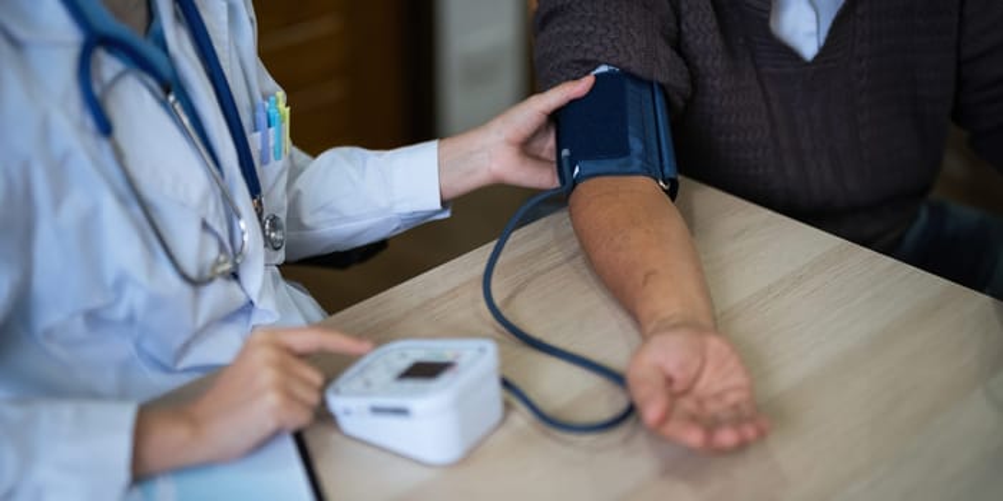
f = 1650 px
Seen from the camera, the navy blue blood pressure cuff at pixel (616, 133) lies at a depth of 1.59 m.
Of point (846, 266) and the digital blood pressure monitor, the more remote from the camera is point (846, 266).
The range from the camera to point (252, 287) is 1.50 m.
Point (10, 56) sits 1.33 m from the camera.
